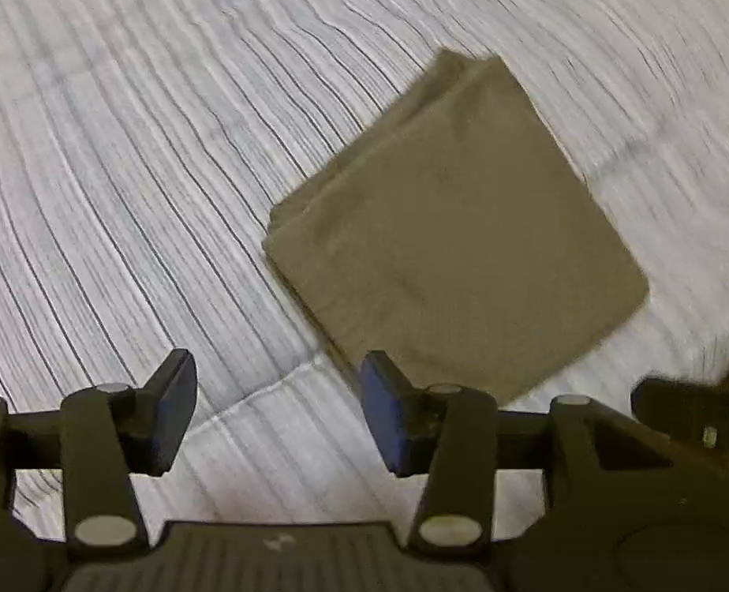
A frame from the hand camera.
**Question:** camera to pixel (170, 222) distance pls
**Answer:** Estimated at 35.1 centimeters.

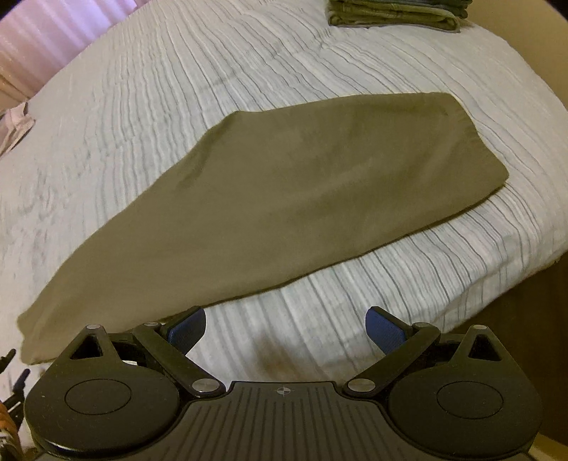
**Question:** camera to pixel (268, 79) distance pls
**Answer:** Estimated at 34.5 centimeters.

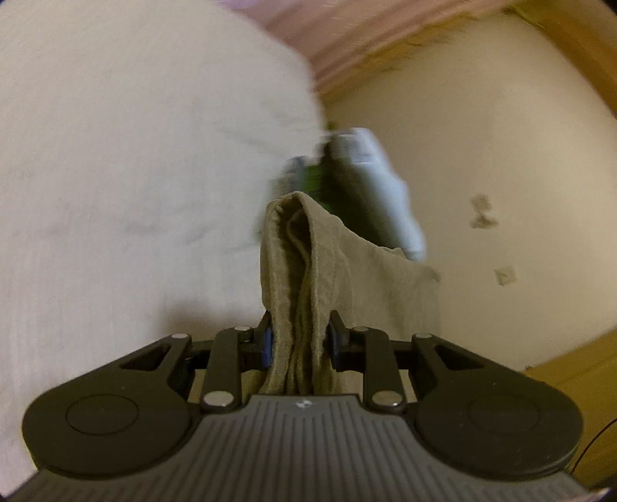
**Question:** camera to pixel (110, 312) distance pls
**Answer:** Estimated at 26.5 centimeters.

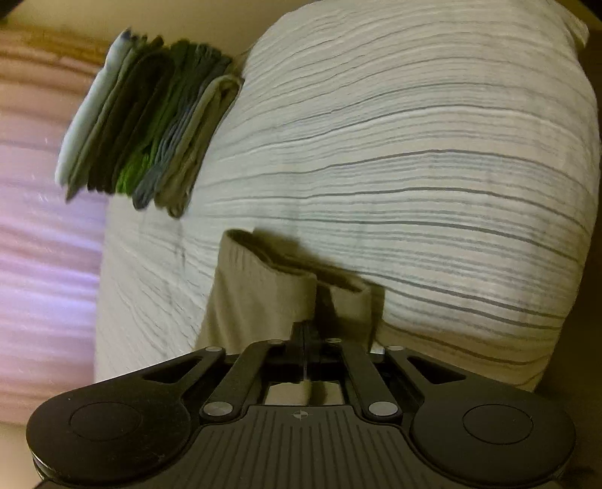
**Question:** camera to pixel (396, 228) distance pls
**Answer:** Estimated at 16.6 centimeters.

